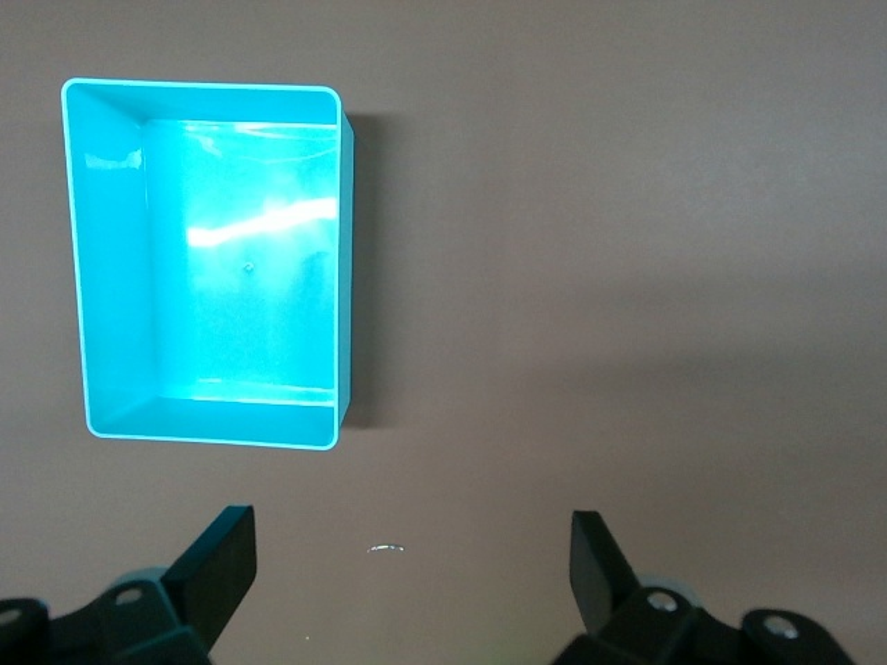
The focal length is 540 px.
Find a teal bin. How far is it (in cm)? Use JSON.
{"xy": [211, 190], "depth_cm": 56.4}
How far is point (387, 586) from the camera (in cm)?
63.9
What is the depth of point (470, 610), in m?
0.642
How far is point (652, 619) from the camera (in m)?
0.099
